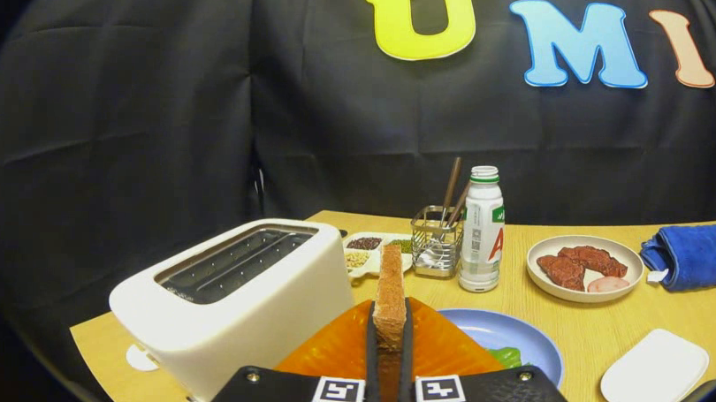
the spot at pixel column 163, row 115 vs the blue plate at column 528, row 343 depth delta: 37.1 centimetres.
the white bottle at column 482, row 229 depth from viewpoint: 34.6 centimetres.
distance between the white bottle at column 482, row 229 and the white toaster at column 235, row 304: 31.0 centimetres.
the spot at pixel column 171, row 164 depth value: 65.4 centimetres.
